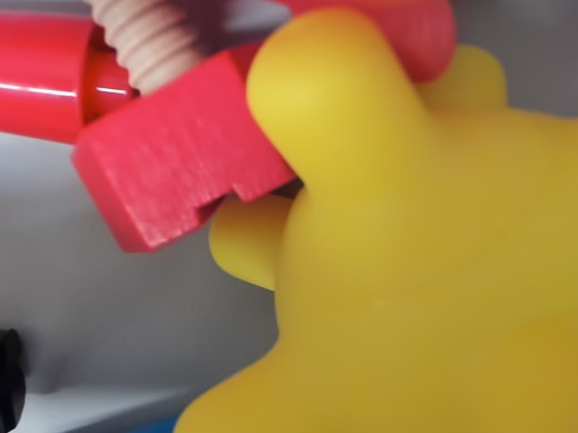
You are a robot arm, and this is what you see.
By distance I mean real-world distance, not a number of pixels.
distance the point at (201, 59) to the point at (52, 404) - 7 cm
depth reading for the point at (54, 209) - 9 cm
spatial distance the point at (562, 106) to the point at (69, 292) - 9 cm
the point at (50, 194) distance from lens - 9 cm
